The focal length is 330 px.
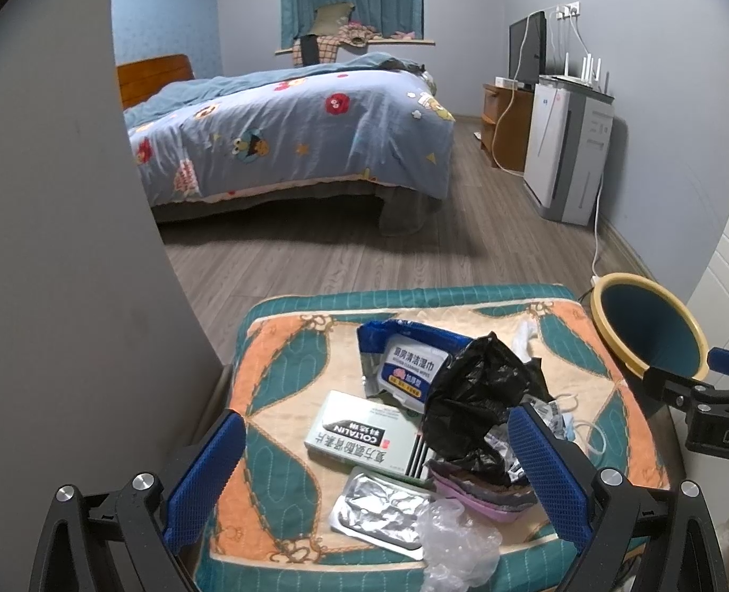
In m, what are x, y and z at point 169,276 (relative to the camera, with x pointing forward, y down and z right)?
(0.428, -0.034, -0.292)

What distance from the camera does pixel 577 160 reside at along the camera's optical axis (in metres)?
0.995

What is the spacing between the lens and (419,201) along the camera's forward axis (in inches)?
40.41

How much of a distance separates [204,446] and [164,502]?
0.083 ft

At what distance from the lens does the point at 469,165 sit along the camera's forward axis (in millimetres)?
1698

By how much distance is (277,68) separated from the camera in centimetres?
282.1

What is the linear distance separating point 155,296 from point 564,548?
22.64 inches

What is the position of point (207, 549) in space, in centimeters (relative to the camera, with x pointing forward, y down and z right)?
(21.5, 23.9, -15.6)

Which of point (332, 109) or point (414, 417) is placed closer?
point (414, 417)

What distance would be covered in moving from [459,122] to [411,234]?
239.9 centimetres

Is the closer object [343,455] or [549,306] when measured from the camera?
[343,455]

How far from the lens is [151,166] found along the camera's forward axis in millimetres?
1045

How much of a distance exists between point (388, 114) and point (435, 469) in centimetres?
90.7

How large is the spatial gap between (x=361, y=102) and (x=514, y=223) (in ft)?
2.372

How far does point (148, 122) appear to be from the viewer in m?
1.191

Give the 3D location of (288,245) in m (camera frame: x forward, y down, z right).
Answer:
(1.074, -0.172, -0.257)

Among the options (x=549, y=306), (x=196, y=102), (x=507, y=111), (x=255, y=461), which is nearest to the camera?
(x=255, y=461)

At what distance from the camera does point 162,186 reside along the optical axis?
42.64 inches

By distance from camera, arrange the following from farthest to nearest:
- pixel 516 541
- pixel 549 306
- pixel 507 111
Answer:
pixel 507 111 → pixel 549 306 → pixel 516 541

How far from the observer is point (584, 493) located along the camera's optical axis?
0.055 meters

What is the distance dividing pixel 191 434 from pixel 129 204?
0.379 meters

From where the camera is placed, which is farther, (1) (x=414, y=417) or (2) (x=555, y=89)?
(2) (x=555, y=89)

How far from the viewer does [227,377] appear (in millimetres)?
578
